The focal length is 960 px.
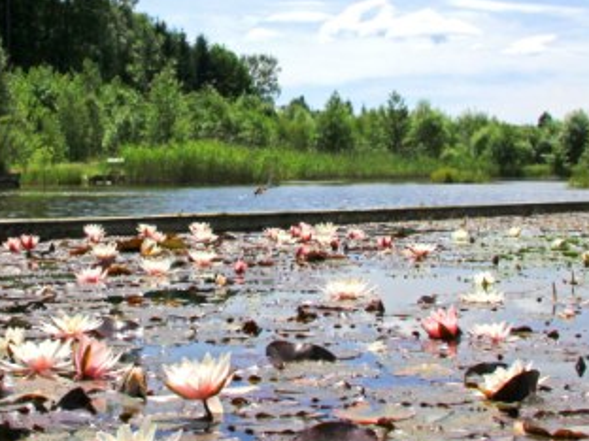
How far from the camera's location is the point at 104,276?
5760 mm

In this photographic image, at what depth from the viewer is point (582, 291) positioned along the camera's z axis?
5696 mm

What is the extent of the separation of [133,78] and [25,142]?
138 feet

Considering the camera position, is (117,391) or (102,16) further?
(102,16)

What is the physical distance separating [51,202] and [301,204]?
491 centimetres

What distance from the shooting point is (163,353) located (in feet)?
11.8

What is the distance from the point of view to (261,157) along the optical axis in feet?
114

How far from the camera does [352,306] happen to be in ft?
15.7

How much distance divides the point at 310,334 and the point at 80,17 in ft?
210

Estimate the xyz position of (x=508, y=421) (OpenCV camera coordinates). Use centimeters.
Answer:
(57, 54, 266)

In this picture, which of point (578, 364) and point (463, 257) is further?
point (463, 257)

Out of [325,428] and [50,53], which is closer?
[325,428]

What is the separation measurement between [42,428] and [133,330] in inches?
59.3

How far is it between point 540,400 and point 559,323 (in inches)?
67.4

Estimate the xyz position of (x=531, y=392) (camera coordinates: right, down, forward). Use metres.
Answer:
(0.68, 0.49, 2.86)

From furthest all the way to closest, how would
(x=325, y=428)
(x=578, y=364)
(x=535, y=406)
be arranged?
(x=578, y=364) → (x=535, y=406) → (x=325, y=428)

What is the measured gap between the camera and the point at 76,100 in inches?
1450

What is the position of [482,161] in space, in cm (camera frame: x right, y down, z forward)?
(957, -309, 4979)

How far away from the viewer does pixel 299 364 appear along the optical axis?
10.9 ft

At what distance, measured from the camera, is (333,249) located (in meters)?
7.73

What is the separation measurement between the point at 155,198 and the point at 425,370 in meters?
17.7

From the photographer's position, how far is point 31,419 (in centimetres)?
259

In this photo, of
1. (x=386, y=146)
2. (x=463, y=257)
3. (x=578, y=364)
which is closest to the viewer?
(x=578, y=364)
